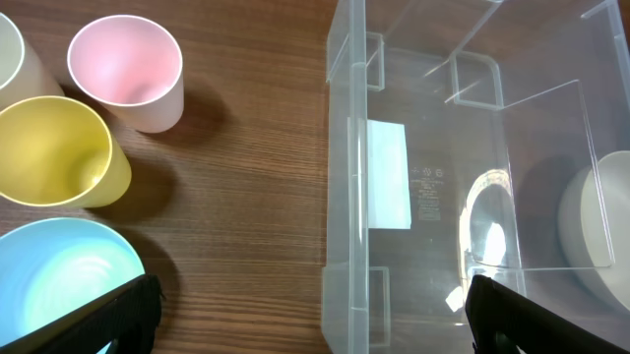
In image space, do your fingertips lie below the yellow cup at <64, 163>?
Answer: Yes.
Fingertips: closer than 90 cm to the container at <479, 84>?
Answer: Yes.
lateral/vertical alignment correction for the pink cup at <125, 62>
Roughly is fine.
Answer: Move the gripper 17 cm left and 4 cm up.
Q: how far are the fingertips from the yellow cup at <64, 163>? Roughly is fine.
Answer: I estimate 28 cm.
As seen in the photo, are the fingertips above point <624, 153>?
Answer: No.
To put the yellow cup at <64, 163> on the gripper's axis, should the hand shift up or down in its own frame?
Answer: For pointing at the yellow cup at <64, 163>, the required vertical shift in the gripper's frame is down.
